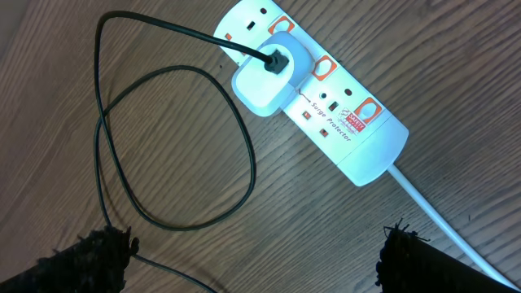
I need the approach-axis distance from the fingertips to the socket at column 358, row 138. approx. 0.142 meters
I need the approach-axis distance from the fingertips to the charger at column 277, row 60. approx. 0.141 meters
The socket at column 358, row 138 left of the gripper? no
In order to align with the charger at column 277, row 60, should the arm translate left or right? right
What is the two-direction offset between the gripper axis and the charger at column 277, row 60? 0.014 meters right, 0.046 meters up
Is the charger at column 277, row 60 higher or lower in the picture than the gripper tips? higher
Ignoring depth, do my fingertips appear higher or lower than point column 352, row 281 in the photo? higher
